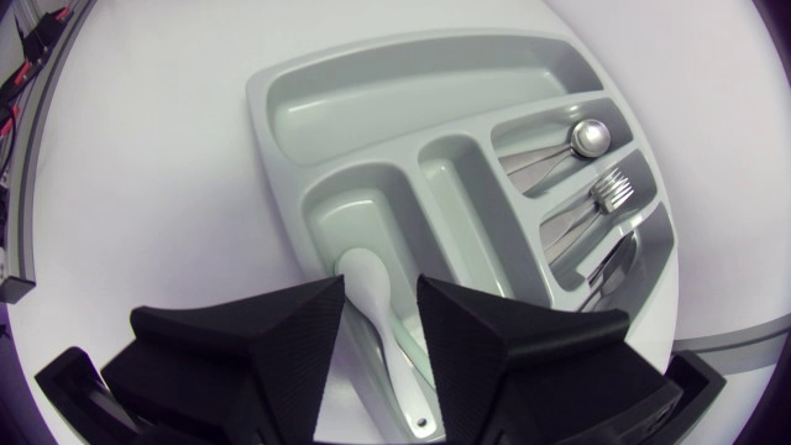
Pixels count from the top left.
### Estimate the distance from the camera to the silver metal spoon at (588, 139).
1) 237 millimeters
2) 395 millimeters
1)

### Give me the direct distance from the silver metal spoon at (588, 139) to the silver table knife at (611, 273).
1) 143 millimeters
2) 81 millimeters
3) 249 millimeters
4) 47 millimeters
1)

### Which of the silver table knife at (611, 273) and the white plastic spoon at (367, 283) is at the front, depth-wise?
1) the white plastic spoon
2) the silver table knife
1)

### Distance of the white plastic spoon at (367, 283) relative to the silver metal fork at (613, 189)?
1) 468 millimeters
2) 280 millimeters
2)

